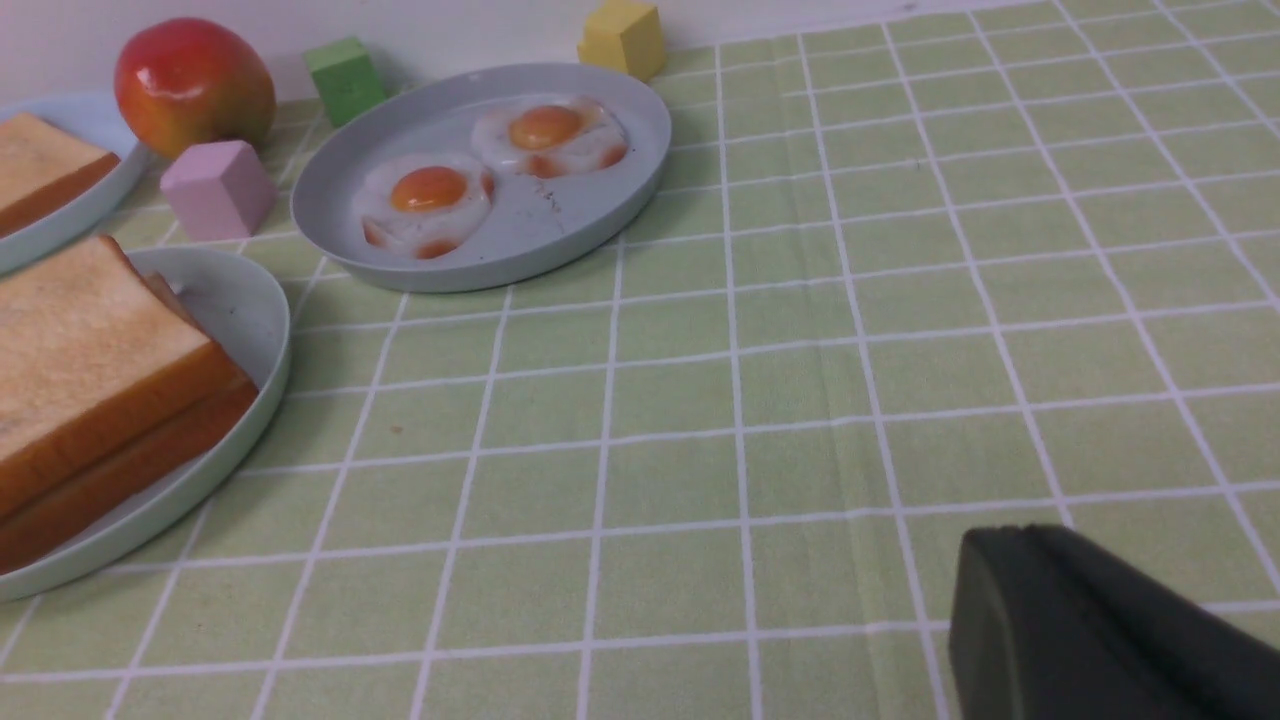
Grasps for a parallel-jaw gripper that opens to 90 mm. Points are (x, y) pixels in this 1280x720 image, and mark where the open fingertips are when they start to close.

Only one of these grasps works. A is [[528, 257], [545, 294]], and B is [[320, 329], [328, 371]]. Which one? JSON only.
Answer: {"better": "A", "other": "misses"}

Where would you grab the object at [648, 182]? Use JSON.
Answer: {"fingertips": [[529, 241], [558, 309]]}

